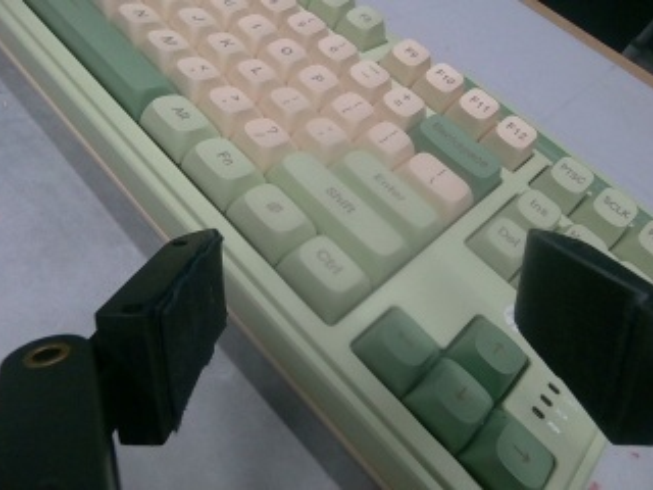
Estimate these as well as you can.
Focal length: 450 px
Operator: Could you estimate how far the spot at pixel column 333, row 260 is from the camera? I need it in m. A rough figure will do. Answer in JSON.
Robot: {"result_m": 0.12}
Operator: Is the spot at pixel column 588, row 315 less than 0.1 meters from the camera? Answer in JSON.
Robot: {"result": true}
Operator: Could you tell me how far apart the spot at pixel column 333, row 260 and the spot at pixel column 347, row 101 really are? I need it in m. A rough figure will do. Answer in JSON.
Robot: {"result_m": 0.07}
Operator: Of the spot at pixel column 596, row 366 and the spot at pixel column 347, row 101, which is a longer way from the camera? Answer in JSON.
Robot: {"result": "spot at pixel column 347, row 101"}
